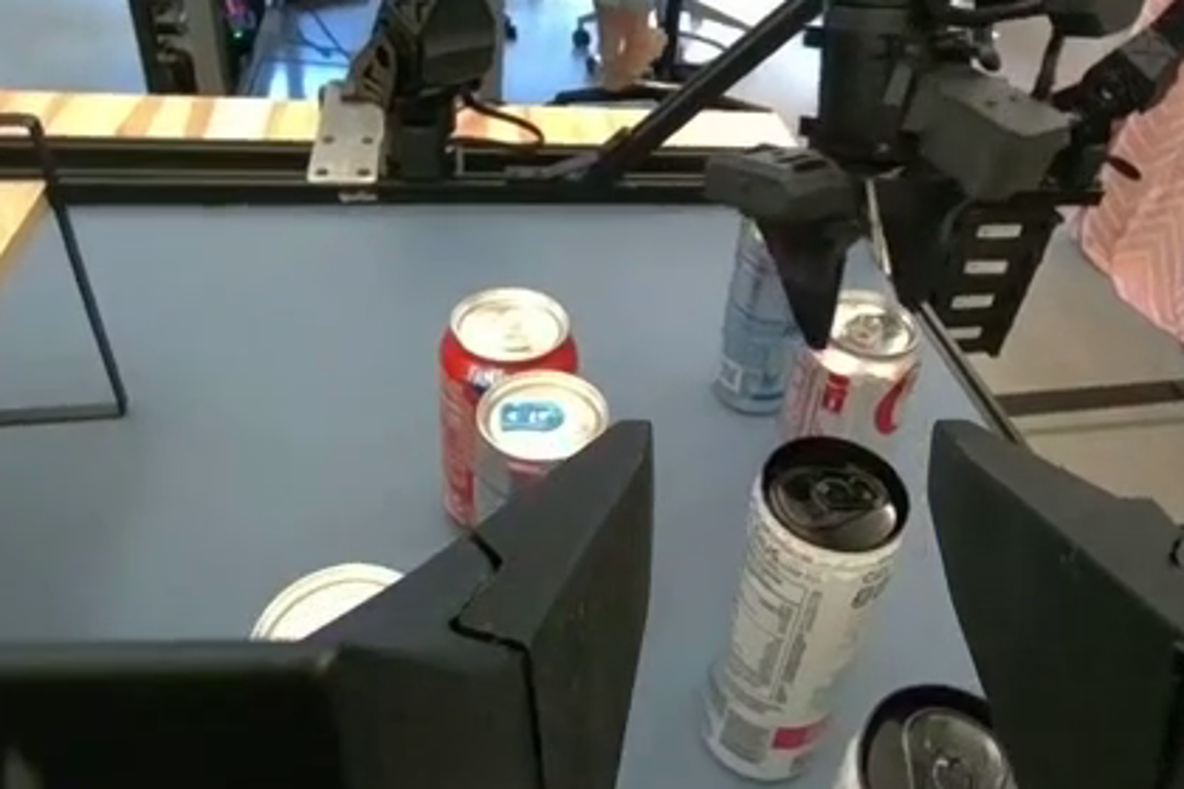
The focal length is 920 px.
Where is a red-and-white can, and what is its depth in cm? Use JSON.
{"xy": [852, 376], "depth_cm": 45.9}
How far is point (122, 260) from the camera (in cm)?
62.3
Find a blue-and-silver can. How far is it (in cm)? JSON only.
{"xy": [759, 317], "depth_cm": 55.6}
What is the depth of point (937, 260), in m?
0.484
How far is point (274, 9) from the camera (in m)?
2.740
